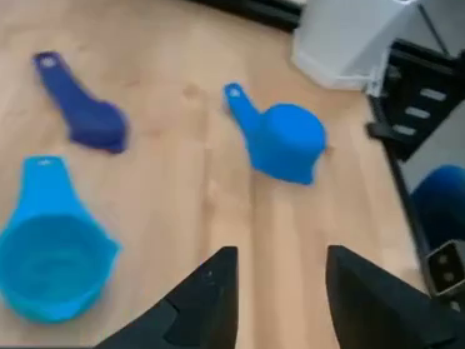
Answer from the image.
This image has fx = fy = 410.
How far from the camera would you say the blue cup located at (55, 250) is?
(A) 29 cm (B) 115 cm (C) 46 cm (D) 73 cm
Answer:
(A) 29 cm
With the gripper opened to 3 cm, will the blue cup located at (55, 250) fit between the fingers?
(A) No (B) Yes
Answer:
(A) No
